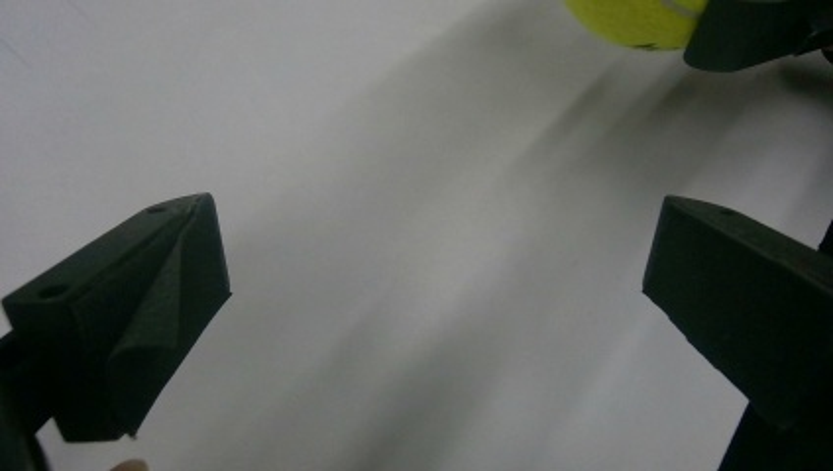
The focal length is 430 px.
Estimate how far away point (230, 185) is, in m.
0.151
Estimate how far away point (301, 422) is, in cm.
12.4
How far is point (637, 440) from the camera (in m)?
0.131
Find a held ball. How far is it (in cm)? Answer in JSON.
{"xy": [635, 22], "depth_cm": 10.8}
